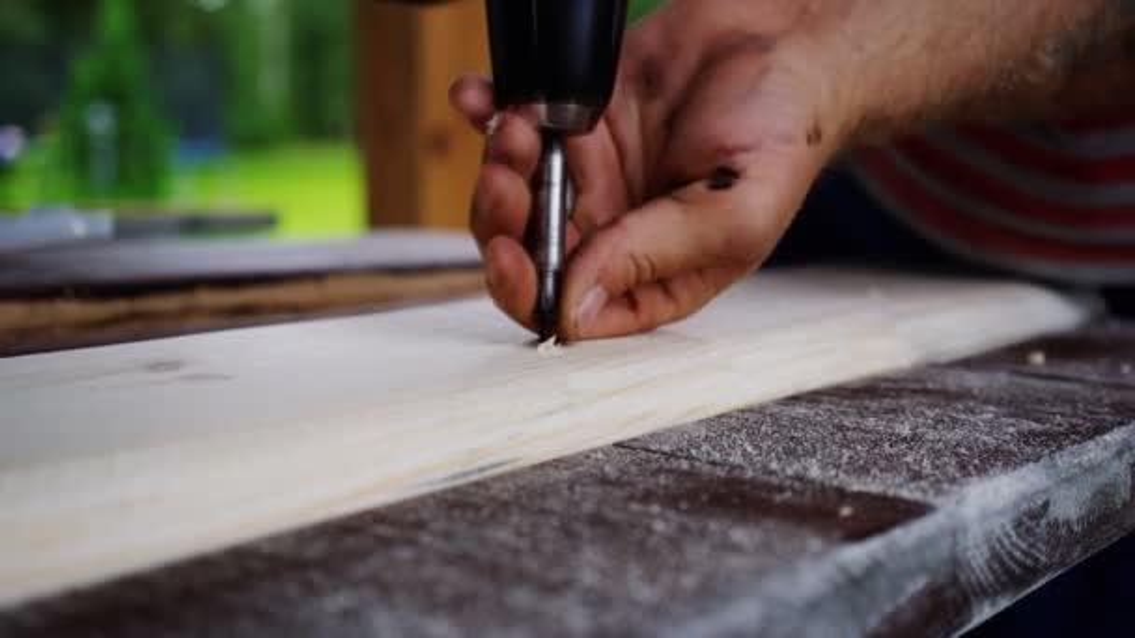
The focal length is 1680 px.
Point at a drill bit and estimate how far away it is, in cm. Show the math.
Position in the image: (549, 232)
Endpoints: (546, 340), (553, 131)
Size in the image = √((553 - 546)² + (340 - 131)²) = 209 px
True size ≈ 6.0 cm
Depth = focal length × true size / size in the image = 1680 × 6.0 / 209 = 48.2 cm
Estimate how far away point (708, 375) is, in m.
0.463
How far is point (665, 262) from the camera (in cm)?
48.7
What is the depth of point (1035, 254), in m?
0.688
